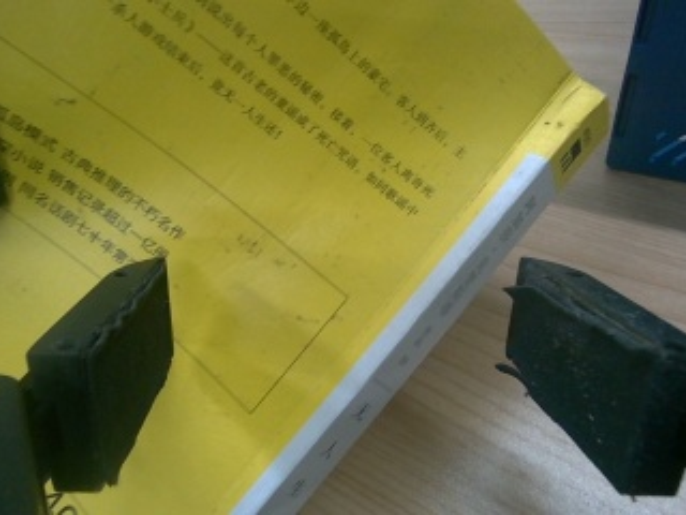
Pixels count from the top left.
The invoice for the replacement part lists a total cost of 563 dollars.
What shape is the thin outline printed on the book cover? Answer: A rectangle
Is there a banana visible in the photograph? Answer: No, there is not.
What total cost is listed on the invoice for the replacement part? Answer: 563 dollars
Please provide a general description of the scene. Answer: A yellow book printed with Chinese text lies on a light wooden surface, with its white and yellow spine visible. Two dark gripper fingers extend into the view from the left and right. Part of a dark blue object appears in the upper right corner.
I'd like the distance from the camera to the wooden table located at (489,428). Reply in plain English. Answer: The wooden table located at (489,428) is at a depth of 0.139 m.
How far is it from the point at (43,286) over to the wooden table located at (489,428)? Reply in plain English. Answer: The Euclidean distance from the point at (43,286) to the wooden table located at (489,428) measures 0.125 m.
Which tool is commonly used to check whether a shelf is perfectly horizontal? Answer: A spirit level
